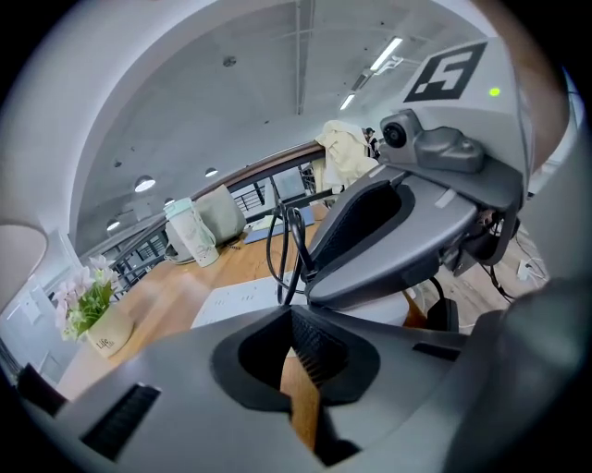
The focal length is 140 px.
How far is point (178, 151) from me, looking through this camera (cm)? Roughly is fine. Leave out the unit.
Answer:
308
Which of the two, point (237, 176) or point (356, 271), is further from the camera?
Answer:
point (237, 176)
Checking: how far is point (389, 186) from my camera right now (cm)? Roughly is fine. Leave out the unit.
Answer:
10
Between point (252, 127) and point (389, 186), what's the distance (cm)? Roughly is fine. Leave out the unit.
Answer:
552
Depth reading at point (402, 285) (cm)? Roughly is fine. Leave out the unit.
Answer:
7
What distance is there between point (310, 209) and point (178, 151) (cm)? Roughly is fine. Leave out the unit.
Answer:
505
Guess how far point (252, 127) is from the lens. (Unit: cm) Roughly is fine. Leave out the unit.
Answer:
391
